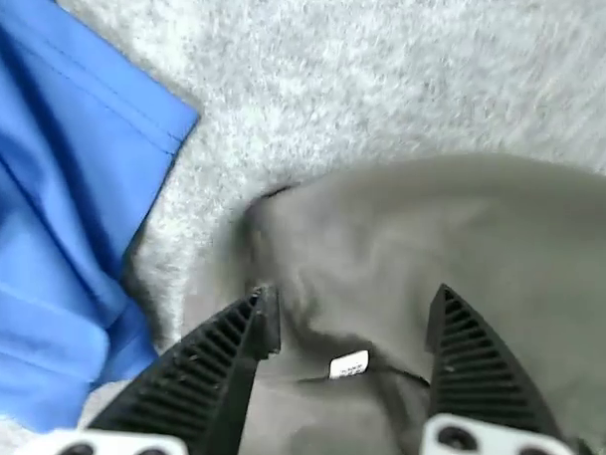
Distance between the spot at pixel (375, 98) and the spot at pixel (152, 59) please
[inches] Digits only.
3.2
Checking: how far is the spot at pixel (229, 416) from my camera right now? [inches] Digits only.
3.7
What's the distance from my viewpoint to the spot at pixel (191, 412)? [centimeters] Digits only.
8.4
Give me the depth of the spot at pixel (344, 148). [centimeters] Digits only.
17.4
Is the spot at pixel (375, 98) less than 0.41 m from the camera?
Yes
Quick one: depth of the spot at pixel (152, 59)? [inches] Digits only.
6.3
